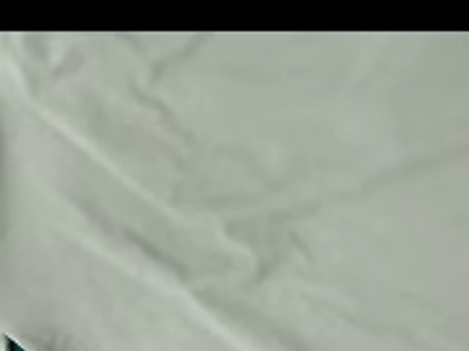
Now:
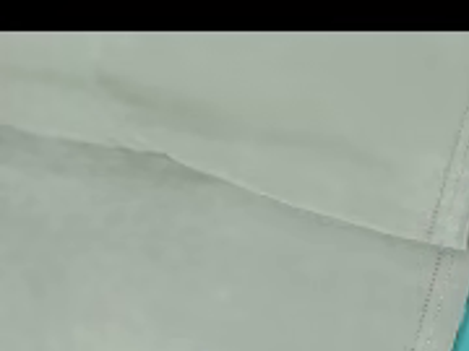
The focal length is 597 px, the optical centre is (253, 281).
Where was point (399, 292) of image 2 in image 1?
out of view
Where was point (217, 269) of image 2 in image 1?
out of view
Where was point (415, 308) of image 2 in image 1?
out of view
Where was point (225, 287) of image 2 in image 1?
out of view
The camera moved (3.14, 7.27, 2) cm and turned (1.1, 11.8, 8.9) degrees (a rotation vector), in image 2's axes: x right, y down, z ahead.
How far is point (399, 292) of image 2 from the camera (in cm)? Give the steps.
In image 1: out of view, so can't triangulate
Depth ≈ 32.3 cm
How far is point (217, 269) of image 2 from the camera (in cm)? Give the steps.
In image 1: out of view, so can't triangulate
Depth ≈ 34.3 cm
